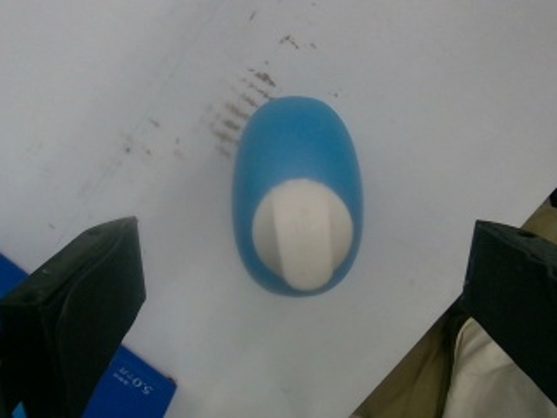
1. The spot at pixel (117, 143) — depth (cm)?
30.4 cm.
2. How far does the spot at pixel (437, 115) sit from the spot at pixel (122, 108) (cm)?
25.2 cm.
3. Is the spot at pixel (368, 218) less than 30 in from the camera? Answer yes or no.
Yes.
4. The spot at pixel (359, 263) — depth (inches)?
12.6 in.
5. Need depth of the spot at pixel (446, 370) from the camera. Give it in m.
0.464 m.
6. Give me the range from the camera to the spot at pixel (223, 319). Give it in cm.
32.6 cm.
